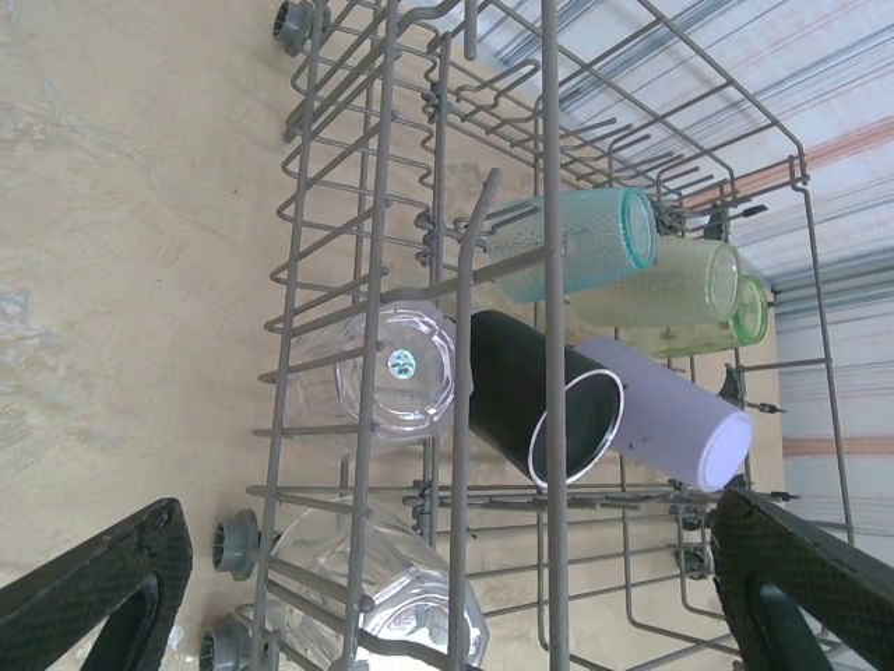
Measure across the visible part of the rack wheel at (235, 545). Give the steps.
Physical span: about 3.1 cm
Opposite edges: (235, 516), (235, 579)
Span in pixels = 579 - 516 = 63 px
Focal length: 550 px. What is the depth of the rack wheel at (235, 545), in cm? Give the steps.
Depth = focal length * physical span / span in pixels = 550 * 3.1 / 63 = 27.1 cm
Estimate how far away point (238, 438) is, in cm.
31.8
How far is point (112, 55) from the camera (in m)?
0.313
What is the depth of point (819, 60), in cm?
51.9
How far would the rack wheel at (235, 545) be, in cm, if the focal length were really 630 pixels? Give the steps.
Depth = focal length * physical span / span in pixels = 630 * 3.1 / 63 = 31.0 cm
